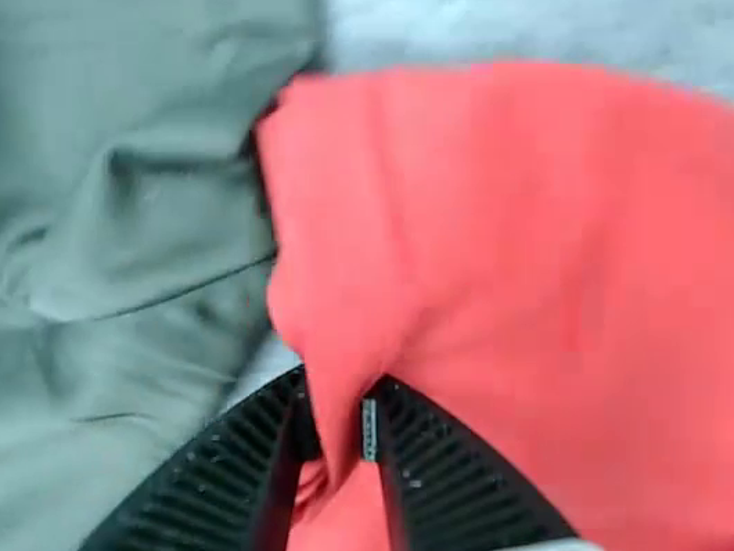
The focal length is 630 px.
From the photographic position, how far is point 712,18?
0.148 metres

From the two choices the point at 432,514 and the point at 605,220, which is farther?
the point at 605,220

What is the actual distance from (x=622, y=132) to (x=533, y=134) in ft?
0.068

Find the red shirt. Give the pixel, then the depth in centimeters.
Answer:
(564,301), 14.9 centimeters

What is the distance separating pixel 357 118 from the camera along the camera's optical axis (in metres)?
0.146

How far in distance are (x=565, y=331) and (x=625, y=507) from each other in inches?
1.66

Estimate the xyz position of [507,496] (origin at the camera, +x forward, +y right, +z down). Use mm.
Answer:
(91, 20, 32)

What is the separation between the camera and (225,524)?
8.7 cm

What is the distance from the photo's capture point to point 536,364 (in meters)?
0.148

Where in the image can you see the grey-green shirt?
(93,202)

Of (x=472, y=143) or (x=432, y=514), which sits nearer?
(x=432, y=514)

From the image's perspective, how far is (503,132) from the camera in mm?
145

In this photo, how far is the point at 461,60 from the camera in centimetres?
15.0

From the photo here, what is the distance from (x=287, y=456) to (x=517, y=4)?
4.42 inches

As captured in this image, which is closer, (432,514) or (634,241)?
(432,514)

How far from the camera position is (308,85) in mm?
149

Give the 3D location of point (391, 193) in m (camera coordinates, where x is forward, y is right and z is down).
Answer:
(0.144, 0.006, -0.019)

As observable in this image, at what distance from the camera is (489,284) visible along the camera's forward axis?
0.145 m

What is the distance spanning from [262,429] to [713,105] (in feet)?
0.415
